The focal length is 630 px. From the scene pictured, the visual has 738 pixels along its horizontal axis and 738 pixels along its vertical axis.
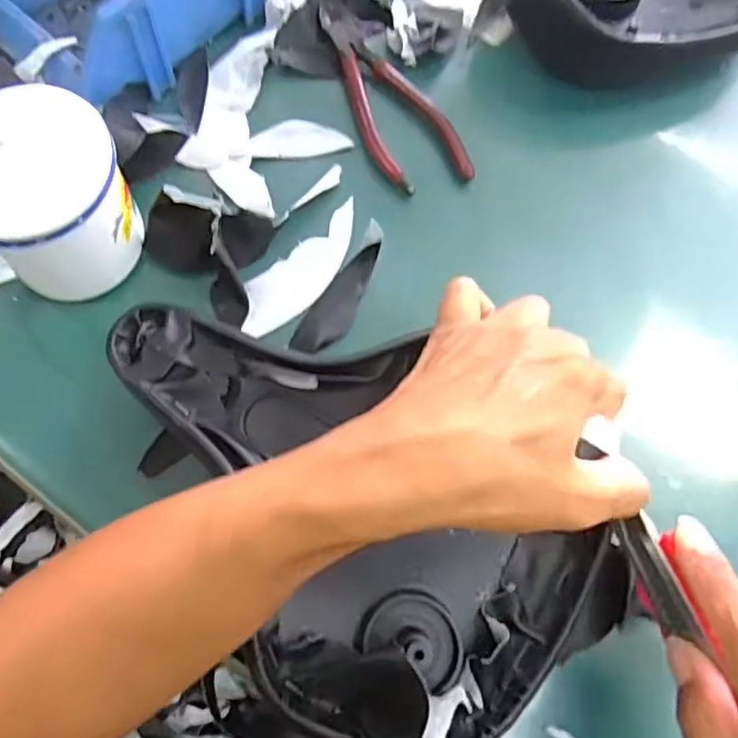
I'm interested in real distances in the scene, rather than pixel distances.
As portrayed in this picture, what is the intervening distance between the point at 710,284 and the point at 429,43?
232 millimetres

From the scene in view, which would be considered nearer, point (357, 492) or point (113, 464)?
point (357, 492)

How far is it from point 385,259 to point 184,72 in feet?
0.622

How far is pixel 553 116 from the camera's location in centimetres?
41.3

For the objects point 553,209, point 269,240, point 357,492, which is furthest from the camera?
point 553,209

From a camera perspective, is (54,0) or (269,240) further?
(54,0)

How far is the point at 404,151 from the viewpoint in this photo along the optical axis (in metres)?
0.398

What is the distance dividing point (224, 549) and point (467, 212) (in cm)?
27.1

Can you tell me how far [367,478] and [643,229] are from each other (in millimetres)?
287

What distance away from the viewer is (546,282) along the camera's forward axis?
399 mm

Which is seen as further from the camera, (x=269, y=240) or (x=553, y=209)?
(x=553, y=209)

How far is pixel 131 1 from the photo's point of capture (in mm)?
331

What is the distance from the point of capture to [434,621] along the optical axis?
0.272m

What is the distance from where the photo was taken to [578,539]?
298mm

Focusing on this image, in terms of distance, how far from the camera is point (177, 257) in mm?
359

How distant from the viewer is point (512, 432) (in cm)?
21.2

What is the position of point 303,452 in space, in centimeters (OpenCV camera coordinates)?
(-2.4, 2.9, 22.5)

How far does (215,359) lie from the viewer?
1.014 ft

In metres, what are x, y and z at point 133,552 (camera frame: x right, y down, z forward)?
(-0.084, 0.064, 0.219)

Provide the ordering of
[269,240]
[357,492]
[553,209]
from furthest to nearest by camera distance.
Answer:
[553,209] → [269,240] → [357,492]

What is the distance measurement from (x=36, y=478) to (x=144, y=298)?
0.382 ft

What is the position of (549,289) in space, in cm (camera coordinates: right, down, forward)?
(10.9, -5.0, 39.9)

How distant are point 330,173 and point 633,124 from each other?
0.636 ft
